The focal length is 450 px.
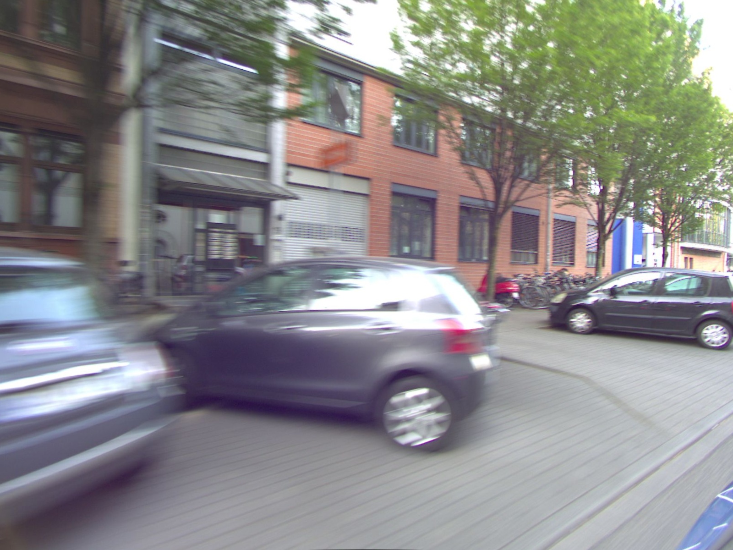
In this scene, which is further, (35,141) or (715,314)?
(35,141)

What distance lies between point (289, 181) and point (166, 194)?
135 inches

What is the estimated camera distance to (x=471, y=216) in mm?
18394

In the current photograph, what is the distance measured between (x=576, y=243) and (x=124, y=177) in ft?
70.1

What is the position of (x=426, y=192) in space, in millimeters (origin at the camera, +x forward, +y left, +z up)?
(16514, -2162, 2893)

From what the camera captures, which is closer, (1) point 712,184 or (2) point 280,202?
(2) point 280,202

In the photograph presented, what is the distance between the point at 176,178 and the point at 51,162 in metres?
2.60

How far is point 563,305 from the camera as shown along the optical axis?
1058 centimetres

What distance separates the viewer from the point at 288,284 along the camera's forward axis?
416cm

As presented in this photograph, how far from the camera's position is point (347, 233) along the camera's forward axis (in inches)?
572

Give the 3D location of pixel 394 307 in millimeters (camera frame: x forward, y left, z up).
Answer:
(3791, -229, -263)

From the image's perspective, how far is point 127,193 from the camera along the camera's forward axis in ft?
34.0

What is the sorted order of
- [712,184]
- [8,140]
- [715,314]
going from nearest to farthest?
[715,314], [8,140], [712,184]

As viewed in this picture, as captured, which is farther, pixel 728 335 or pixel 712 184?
pixel 712 184

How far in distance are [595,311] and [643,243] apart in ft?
79.4

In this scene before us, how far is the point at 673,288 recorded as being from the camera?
31.5ft

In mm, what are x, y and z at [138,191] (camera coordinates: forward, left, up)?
(10491, 5275, 1854)

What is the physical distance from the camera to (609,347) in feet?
27.6

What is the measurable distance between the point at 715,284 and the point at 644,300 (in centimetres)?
126

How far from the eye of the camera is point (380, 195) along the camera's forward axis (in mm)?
15144

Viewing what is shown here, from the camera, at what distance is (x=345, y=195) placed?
570 inches

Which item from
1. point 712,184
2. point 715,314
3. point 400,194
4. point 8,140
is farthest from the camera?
point 712,184

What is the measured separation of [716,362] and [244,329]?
7815mm
